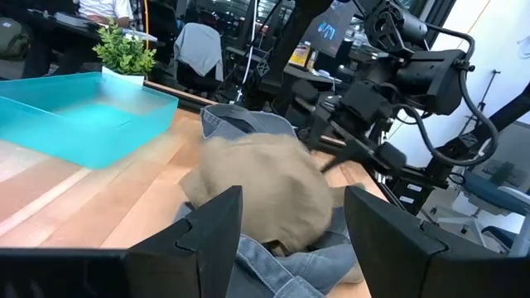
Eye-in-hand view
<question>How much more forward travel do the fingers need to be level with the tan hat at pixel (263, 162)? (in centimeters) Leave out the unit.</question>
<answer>18.5</answer>
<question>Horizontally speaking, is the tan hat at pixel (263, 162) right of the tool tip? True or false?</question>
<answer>false</answer>
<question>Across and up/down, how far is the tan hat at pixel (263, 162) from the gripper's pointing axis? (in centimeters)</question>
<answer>1.5 to the left / 5.9 down</answer>
